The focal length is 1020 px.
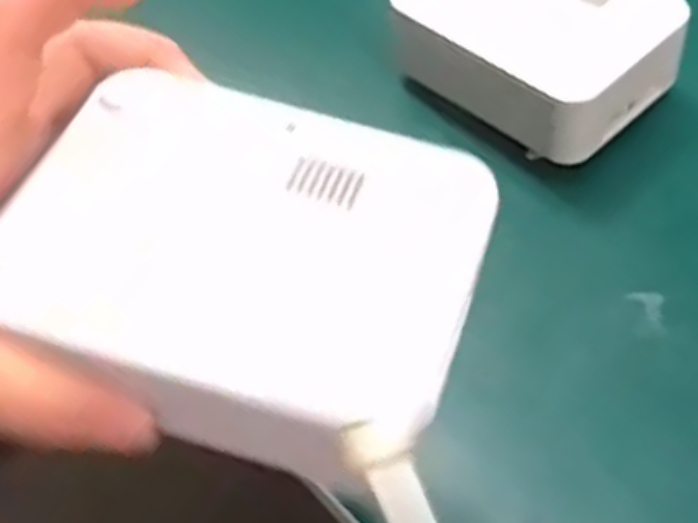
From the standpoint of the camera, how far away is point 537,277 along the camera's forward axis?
1.533ft

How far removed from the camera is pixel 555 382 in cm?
43.6

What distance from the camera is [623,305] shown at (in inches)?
18.07

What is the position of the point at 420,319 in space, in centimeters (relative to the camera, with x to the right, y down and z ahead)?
(2.1, 1.6, 27.9)

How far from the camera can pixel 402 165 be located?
309 millimetres

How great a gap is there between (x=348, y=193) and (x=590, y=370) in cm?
18.6

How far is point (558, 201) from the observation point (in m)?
0.495

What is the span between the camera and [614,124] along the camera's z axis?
1.629 feet

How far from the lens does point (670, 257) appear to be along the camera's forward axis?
476mm

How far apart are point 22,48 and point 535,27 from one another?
0.276 meters

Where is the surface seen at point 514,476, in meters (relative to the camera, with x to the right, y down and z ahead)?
(0.070, 0.090, 0.415)

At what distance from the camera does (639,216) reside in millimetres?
490

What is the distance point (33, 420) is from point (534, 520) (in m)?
0.209

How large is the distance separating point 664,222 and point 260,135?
25.1cm

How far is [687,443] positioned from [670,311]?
6.8 centimetres

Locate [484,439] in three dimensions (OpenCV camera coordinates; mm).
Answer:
(59, 76, 423)

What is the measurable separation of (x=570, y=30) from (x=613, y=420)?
0.193 m

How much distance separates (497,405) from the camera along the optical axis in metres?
0.430
